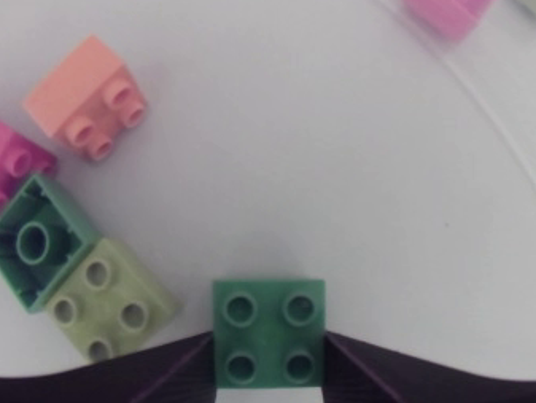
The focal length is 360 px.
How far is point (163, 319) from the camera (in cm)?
9.8
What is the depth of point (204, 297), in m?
0.118
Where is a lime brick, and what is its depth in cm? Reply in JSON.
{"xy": [110, 303], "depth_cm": 9.6}
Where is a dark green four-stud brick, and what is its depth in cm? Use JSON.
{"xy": [269, 332], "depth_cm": 9.8}
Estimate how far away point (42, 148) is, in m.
0.108
